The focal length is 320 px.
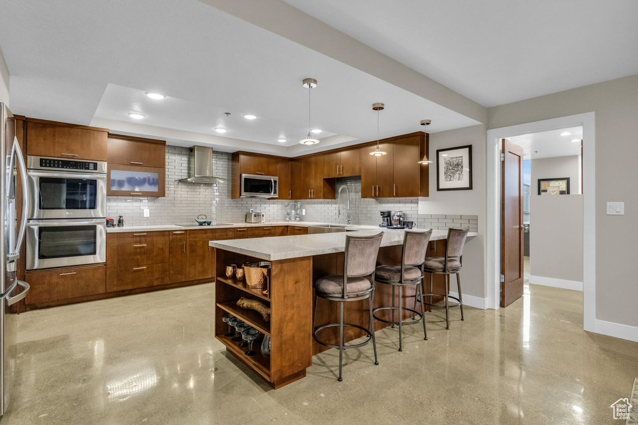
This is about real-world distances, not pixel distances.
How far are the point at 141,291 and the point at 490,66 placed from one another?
501 centimetres

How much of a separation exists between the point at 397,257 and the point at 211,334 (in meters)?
2.00

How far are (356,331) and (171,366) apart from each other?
155 centimetres

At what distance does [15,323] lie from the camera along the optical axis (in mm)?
2209

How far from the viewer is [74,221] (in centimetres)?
400

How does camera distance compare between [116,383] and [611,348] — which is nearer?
[116,383]

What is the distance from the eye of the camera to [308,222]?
22.0 ft

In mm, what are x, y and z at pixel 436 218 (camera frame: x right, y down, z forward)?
(1611, 77, 4410)

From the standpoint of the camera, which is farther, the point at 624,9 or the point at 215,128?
the point at 215,128

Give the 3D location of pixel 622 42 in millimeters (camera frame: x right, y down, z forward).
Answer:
(2267, -1277, 2404)

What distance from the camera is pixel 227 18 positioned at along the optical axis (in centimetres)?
176

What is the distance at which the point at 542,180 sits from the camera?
281 inches

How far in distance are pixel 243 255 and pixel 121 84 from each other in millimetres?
1752

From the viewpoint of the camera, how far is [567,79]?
308 centimetres

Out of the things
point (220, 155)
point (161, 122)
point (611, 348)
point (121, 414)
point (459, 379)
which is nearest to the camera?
point (121, 414)

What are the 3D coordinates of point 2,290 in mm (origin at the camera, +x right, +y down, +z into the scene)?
(-1791, 444, 1817)

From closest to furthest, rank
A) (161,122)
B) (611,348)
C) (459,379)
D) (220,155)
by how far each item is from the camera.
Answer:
(459,379)
(611,348)
(161,122)
(220,155)

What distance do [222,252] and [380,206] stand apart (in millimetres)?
3335

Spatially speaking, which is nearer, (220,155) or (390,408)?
(390,408)

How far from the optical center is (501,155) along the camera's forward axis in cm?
392

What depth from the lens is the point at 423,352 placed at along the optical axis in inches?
106

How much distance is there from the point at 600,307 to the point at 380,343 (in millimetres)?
2229

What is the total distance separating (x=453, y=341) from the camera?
293 cm
